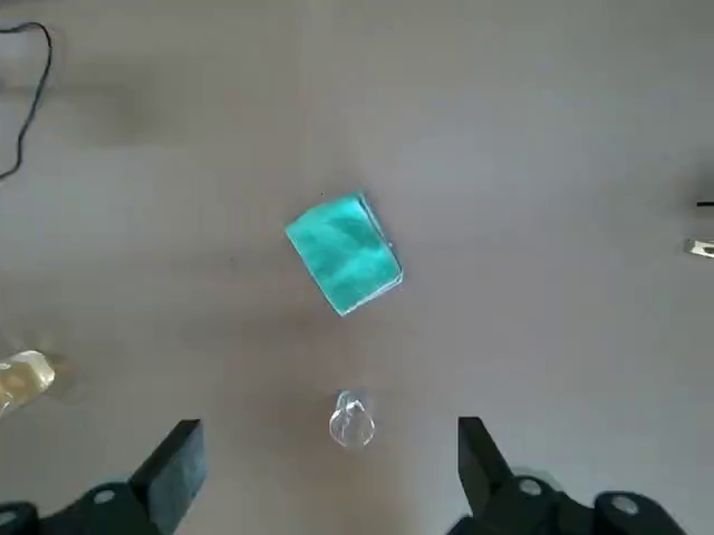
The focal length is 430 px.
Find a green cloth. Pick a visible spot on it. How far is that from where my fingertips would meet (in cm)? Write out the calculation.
Where the fingertips would meet: at (334, 420), depth ≈ 15.6 cm
Green cloth: at (340, 242), depth ≈ 58.7 cm
Forward = object depth − fingertip depth = 58.7 − 15.6 = 43.1 cm
Right of the fingertips ≈ -1.5 cm
Down from the fingertips ≈ -9.1 cm
Total distance = √(forward² + right² + down²) = √(43.1² + (-1.5)² + (-9.1)²) = 44.1 cm
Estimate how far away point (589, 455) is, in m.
0.632
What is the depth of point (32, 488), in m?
0.699
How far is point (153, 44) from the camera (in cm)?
57.7
